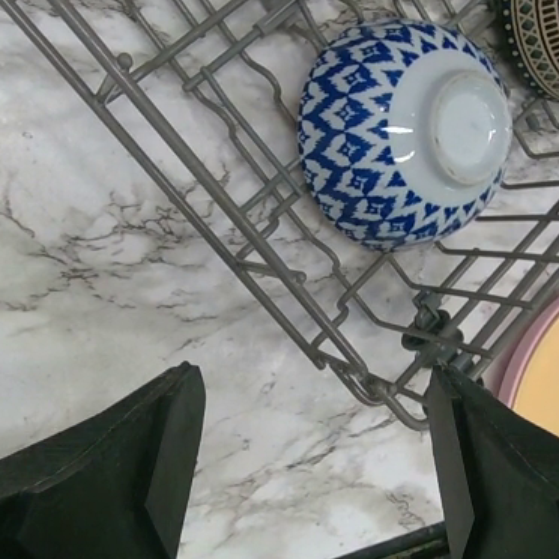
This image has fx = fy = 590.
[request] check: width of the blue-white bowl < 8 centimeters?
[reply] nope
